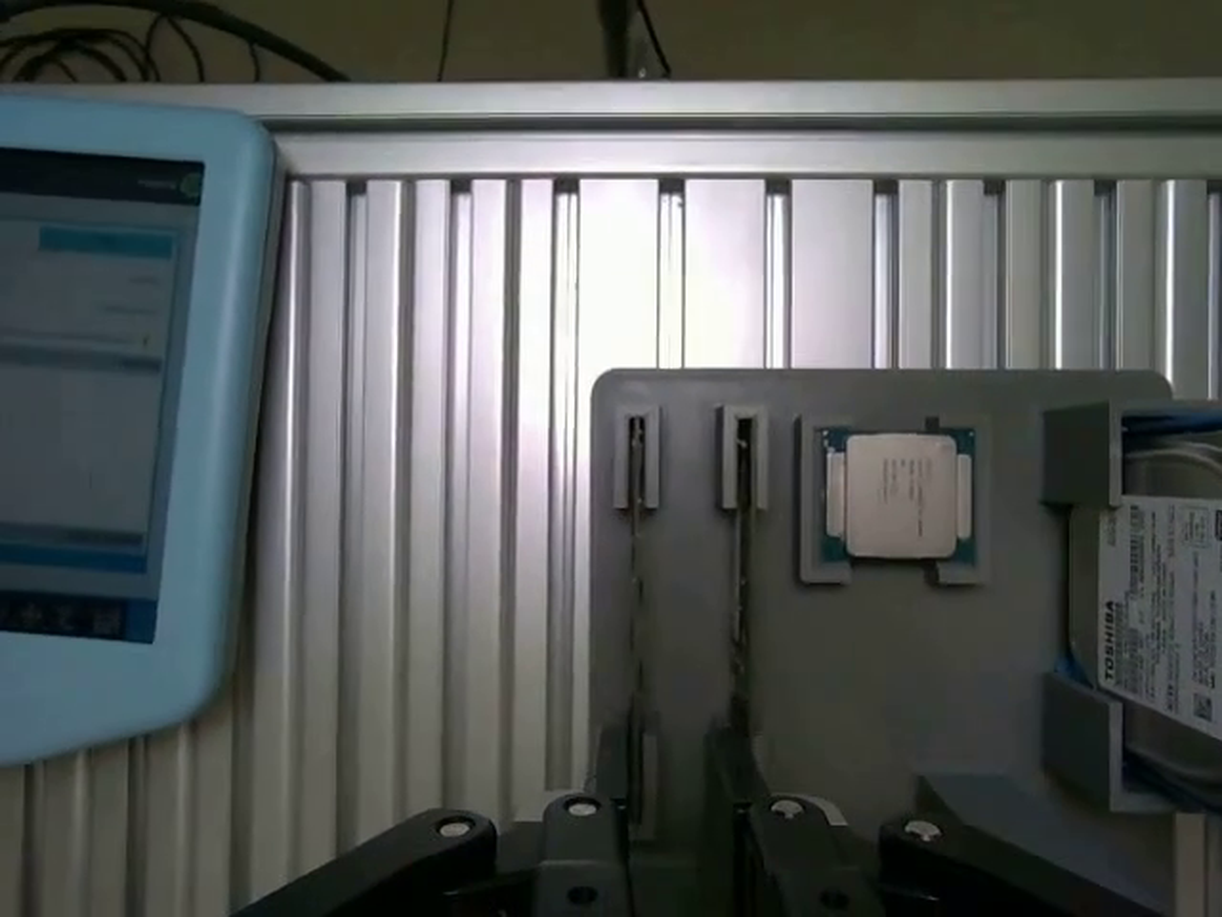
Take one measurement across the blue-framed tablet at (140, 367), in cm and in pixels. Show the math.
Actual size: about 21.2 cm
Edges: (140, 106), (140, 732)
Apparent size = 732 - 106 = 626 px
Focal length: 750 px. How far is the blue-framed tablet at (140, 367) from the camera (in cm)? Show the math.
Depth = focal length * actual size / apparent size = 750 * 21.2 / 626 = 25.4 cm
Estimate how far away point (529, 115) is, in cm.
28.3
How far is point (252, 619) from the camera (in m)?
0.28
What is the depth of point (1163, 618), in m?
0.21
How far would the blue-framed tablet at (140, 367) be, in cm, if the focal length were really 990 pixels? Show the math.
Depth = focal length * actual size / apparent size = 990 * 21.2 / 626 = 33.5 cm
